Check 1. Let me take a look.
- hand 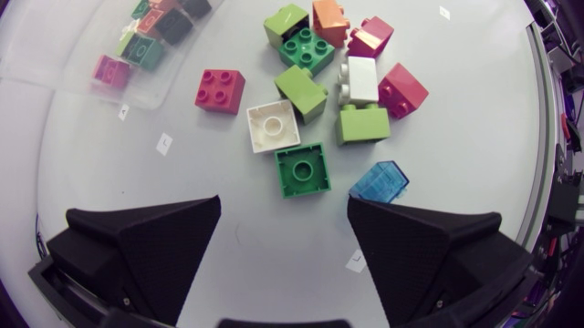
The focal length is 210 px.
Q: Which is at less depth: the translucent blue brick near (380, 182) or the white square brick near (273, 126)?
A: The translucent blue brick
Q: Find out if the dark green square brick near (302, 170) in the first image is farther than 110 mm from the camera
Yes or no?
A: Yes
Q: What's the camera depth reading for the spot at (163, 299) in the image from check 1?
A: 49 mm
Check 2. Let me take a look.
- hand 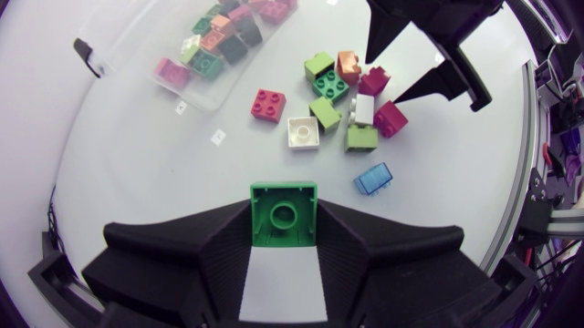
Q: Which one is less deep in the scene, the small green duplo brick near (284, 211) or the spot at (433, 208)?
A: The small green duplo brick near (284, 211)
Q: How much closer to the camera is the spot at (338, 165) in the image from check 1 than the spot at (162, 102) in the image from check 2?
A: 134 mm
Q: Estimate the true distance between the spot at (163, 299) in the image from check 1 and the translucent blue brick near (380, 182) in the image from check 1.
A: 125 mm
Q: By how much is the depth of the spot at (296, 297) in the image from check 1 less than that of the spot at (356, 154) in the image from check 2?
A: 79 mm
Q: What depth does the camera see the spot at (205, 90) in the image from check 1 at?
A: 146 mm
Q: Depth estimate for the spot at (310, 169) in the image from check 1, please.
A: 132 mm
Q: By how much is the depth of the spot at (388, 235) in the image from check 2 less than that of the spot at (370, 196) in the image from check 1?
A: 69 mm
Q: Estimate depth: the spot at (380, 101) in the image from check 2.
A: 229 mm
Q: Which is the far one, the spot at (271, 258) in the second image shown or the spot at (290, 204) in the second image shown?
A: The spot at (271, 258) in the second image shown
